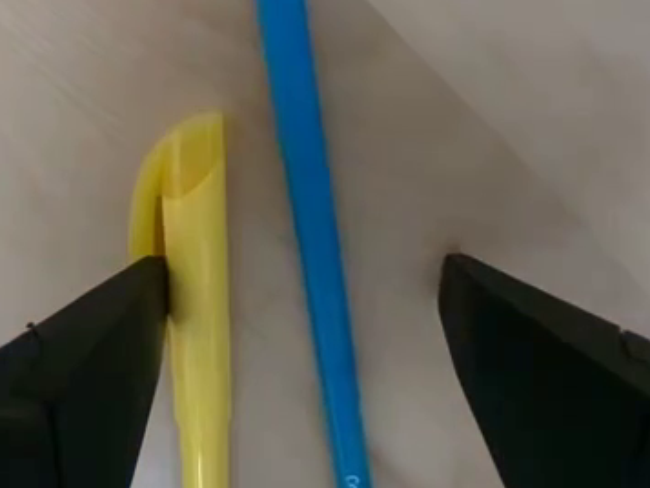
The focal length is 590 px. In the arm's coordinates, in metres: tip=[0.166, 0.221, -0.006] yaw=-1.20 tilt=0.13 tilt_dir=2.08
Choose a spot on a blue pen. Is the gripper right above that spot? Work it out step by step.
Blue pen: at (295, 159)
Where the gripper would land: (302, 276)
Offset right in the picture ≈ -0.002 m
Offset up in the picture ≈ 0.023 m
Picture right, in the arm's axes = (cos(yaw), sin(yaw)) = (cos(-1.20), sin(-1.20)) = (0.362, -0.932)
Picture up, in the arm's axes = (-sin(yaw), cos(yaw)) = (0.932, 0.362)
Move = offset right · picture right + offset up · picture up = -0.002 · (0.362, -0.932) + 0.023 · (0.932, 0.362) = (0.021, 0.010) m
Target = tip + move = (0.166, 0.221) + (0.021, 0.010) = (0.187, 0.231) m
Length of the move = √(0.021² + 0.010²) = 0.023 m
Lined up (within 0.02 m)? 0.023 ≥ 0.02, so no
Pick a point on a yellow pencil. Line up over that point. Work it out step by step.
Yellow pencil: at (184, 266)
Where the gripper would land: (302, 276)
Offset right in the picture ≈ -0.021 m
Offset up in the picture ≈ 0.003 m
Picture right, in the arm's axes = (cos(yaw), sin(yaw)) = (cos(-1.20), sin(-1.20)) = (0.362, -0.932)
Picture up, in the arm's axes = (-sin(yaw), cos(yaw)) = (0.932, 0.362)
Move = offset right · picture right + offset up · picture up = -0.021 · (0.362, -0.932) + 0.003 · (0.932, 0.362) = (-0.005, 0.021) m
Target = tip + move = (0.166, 0.221) + (-0.005, 0.021) = (0.161, 0.242) m
Length of the move = √((-0.005)² + 0.021²) = 0.022 m
Lined up already (within 0.02 m)? 0.022 ≥ 0.02, so no
